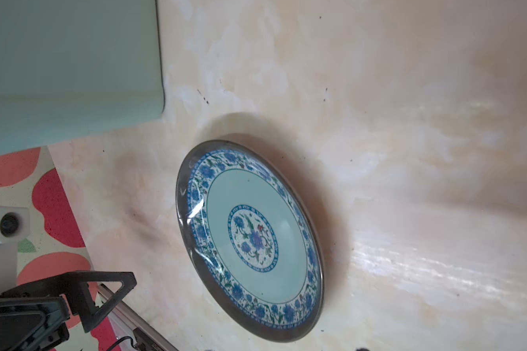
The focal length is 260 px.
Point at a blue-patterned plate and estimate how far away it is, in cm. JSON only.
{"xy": [246, 231], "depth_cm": 20.9}
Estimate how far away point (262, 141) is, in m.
0.174
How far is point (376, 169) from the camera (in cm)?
13.3
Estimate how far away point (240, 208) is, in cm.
20.5
